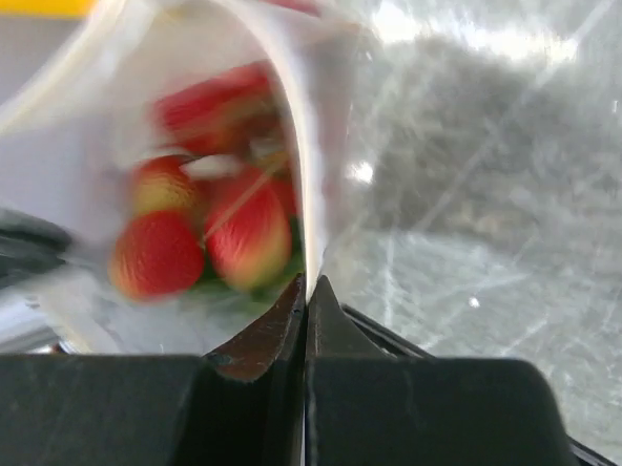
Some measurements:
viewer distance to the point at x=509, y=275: 13 inches.
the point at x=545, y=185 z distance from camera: 12 inches.
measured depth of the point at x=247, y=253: 5 inches.
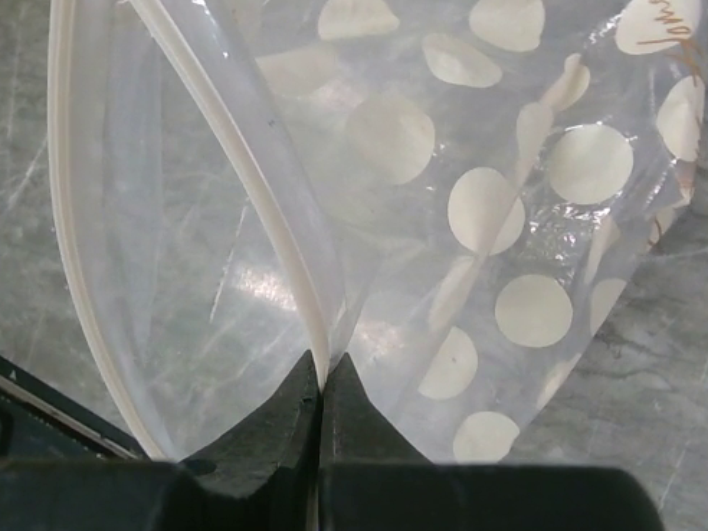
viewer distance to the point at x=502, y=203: 12 inches.
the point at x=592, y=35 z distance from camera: 11 inches.
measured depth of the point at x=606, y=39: 11 inches.
